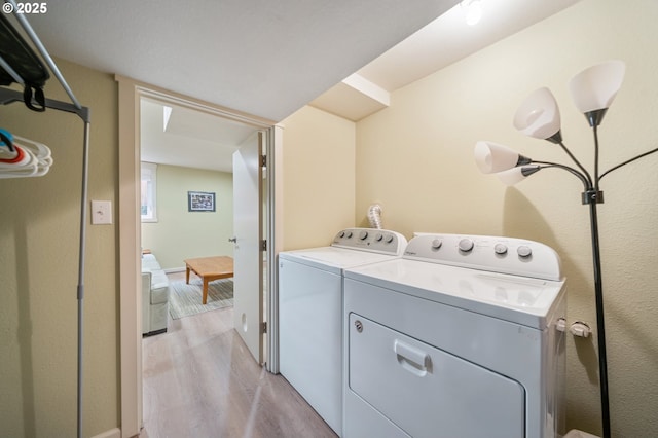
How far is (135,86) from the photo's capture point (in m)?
1.21

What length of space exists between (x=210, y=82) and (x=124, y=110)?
455mm

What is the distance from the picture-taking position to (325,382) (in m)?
1.30

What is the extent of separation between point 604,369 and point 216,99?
234 cm

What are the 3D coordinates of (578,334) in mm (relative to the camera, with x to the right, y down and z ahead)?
(1217, 565, 1110)

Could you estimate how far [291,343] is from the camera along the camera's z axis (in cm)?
158

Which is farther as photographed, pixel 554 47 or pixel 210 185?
pixel 210 185

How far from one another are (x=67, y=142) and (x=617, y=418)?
2849mm

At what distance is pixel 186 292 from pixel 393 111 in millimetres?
3866

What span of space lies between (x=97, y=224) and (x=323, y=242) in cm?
143

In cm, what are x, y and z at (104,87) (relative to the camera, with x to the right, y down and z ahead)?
(-113, -66, 115)

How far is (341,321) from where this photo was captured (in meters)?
1.18

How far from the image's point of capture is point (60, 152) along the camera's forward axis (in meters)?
1.05

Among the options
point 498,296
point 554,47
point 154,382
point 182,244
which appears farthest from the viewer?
point 182,244

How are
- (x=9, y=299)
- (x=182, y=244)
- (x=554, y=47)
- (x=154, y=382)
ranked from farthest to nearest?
(x=182, y=244)
(x=154, y=382)
(x=554, y=47)
(x=9, y=299)

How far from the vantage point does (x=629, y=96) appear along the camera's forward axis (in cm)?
103

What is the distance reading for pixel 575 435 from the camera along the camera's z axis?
1007 mm

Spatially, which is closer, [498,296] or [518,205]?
[498,296]

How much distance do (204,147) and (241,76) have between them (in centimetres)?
282

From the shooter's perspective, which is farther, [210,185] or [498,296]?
[210,185]

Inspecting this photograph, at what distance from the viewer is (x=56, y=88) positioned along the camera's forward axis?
104 cm

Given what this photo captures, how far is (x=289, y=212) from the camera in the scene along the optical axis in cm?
181

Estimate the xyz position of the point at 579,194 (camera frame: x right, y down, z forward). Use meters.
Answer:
(1.27, -0.12, 1.15)
